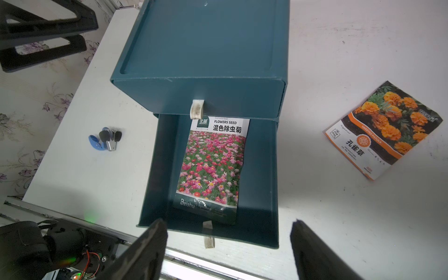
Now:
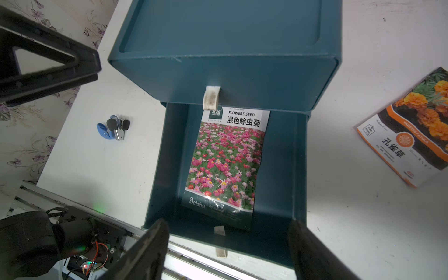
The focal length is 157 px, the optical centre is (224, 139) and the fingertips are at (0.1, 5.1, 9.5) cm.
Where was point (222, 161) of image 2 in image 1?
[209, 164]
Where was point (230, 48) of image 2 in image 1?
[208, 72]
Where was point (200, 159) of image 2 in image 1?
[189, 164]
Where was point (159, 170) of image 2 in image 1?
[151, 176]
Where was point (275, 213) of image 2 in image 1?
[256, 207]
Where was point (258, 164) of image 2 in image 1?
[240, 166]
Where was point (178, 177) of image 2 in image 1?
[170, 182]
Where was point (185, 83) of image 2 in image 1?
[175, 97]
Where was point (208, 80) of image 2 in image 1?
[194, 95]
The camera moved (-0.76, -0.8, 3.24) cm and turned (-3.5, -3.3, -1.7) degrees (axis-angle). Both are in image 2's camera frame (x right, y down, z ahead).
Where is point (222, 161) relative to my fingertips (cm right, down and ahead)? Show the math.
Match in image 1: (209, 164)
Lens distortion: small
Corrected for the turn = (209, 164) rotated by (3.5, 3.3, 1.7) degrees = (218, 154)
Disparity in y = 154 - 161 = -7 px, too small to triangulate
Estimated depth: about 23.5 cm
Right of the camera: about -0.3 cm
Down from the camera: about 3.0 cm
Offset = (right, down, depth) - fingertips = (-0.3, 3.0, 23.5) - (0.1, 5.1, 9.5) = (-0.4, -2.1, 14.0) cm
Between the fingers? no
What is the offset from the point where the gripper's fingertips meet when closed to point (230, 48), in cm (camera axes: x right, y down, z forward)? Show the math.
Match in image 1: (208, 72)
Lens distortion: small
Corrected for the turn = (208, 72) rotated by (3.5, 3.3, 1.7) degrees = (219, 60)
Disparity in y = 60 - 48 = 12 px
Pixels from centre = 60 - 139 = -79 px
Depth = (focal length * move down - pixels from centre * move ahead) / disparity = (157 * (-0.8) - (-79) * 3.24) / 12 = (-125.6 - (-255.96)) / 12 = 130.36 / 12 = 10.9 cm
Right of the camera: about 0.4 cm
Down from the camera: about -5.9 cm
Offset = (right, down, depth) - fingertips = (0.4, -5.9, 10.9) - (0.1, 5.1, 9.5) = (0.3, -11.0, 1.4) cm
Between the fingers? no
